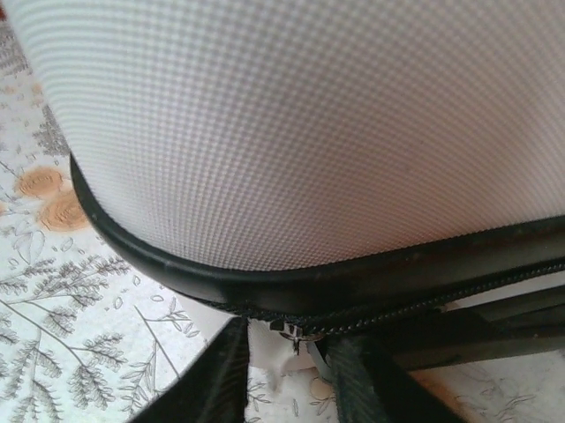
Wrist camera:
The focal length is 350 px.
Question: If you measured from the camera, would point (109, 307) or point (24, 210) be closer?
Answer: point (109, 307)

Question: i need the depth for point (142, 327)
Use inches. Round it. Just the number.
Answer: 7

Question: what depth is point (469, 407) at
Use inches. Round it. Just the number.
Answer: 6

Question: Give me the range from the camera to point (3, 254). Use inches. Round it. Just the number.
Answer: 8

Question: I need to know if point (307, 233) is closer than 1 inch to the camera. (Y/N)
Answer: N

